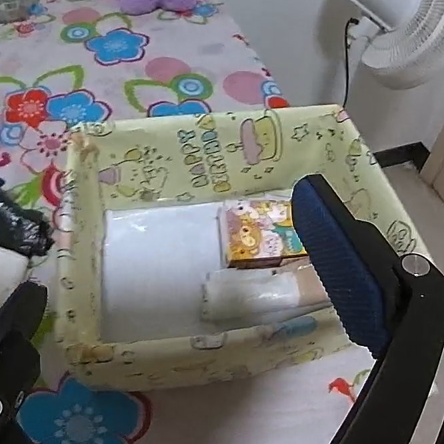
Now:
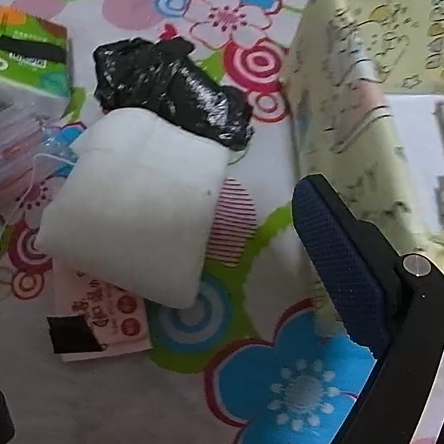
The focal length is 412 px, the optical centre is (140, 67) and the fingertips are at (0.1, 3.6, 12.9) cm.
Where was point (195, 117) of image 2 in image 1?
[5, 234]
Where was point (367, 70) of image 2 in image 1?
[64, 221]
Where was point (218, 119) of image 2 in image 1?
[19, 236]
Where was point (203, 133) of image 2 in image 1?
[9, 246]
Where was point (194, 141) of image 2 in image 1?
out of view
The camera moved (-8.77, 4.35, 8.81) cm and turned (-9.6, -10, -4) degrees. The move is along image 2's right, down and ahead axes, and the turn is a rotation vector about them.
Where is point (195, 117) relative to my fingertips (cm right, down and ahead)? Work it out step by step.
Match in image 1: (5, 234)
Lens distortion: too large to triangulate
Depth: about 22.2 cm
Right of the camera = (x - centre x) * depth / focal length = (195 - 140) * 22.2 / 412 = 3.0 cm
Down from the camera = (y - centre y) * depth / focal length = (117 - 67) * 22.2 / 412 = 2.7 cm
From the fingertips = (right, down, depth) - fingertips = (3.0, 2.7, 22.2) - (0.1, 3.6, 12.9) = (2.9, -0.9, 9.3) cm
Between the fingers? no
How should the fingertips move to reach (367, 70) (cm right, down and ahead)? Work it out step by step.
Match in image 1: (64, 221)
Lens distortion: too large to triangulate
Depth: about 12.9 cm
Right of the camera: about 8.0 cm
Down from the camera: about 0.1 cm
From the fingertips = (right, down, depth) - fingertips = (8.0, 0.1, 12.9) - (0.1, 3.6, 12.9) = (7.9, -3.5, 0.0) cm
Between the fingers? no
